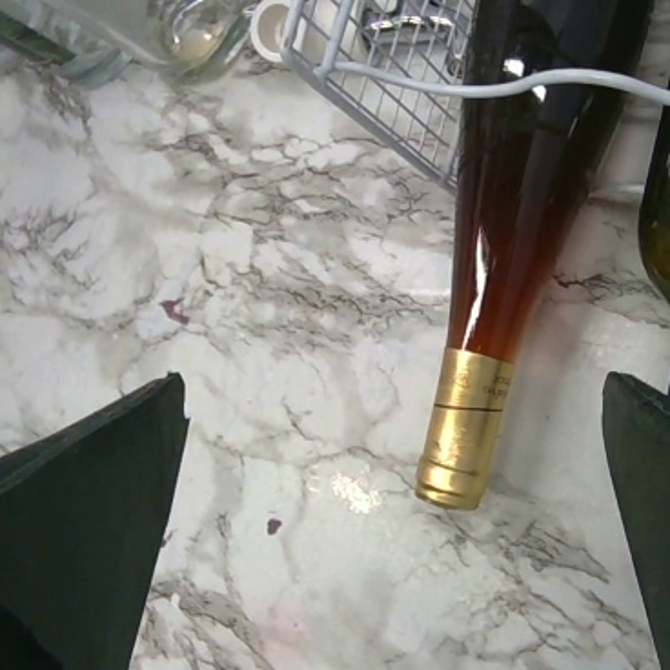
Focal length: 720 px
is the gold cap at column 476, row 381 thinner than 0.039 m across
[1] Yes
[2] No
1
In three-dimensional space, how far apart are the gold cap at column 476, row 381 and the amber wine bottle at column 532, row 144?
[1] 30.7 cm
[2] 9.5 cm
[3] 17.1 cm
2
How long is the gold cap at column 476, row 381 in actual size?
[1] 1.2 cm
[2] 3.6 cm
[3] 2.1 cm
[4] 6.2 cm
4
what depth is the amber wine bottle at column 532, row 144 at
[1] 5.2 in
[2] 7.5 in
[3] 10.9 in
3
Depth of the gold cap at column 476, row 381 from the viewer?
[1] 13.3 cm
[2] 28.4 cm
2
